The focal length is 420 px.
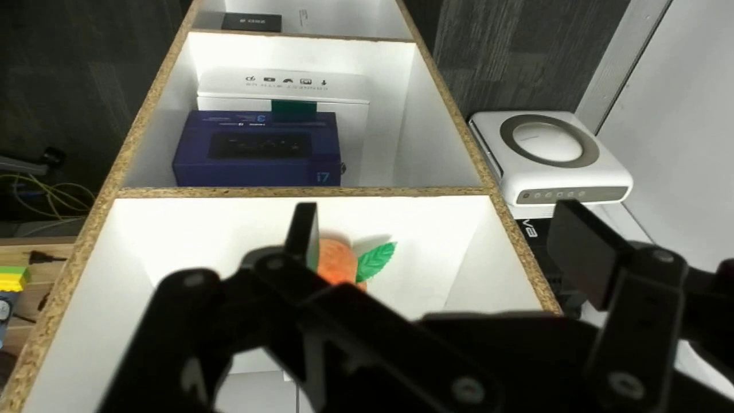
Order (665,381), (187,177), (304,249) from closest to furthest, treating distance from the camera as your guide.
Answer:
(665,381) → (304,249) → (187,177)

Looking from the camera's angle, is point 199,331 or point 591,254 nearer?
point 199,331

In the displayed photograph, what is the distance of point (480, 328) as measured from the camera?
9.1cm

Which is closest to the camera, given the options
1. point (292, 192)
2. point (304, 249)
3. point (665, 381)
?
point (665, 381)

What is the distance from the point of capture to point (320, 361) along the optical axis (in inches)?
3.60

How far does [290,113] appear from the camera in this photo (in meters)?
0.466

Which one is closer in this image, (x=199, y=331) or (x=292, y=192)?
(x=199, y=331)

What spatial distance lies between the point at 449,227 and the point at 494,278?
0.049 m

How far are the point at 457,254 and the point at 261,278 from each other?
25.6 cm

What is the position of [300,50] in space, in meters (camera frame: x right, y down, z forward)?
(-0.075, -0.175, 0.466)

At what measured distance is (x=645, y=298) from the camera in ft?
0.291

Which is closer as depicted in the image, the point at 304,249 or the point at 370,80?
the point at 304,249

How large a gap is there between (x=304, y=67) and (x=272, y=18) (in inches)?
10.61

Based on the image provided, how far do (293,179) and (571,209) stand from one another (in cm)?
30.4

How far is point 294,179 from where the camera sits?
1.342 feet

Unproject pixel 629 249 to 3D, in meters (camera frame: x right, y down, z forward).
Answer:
(0.073, 0.011, 0.117)

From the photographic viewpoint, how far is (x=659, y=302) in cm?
8.7

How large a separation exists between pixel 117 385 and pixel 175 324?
0.016m

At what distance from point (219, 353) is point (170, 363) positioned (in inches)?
0.92

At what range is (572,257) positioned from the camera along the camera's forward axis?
0.466ft

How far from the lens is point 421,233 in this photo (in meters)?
0.321

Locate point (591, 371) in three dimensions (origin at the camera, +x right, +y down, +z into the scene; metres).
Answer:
(0.037, 0.027, 0.070)

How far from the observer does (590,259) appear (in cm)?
13.0
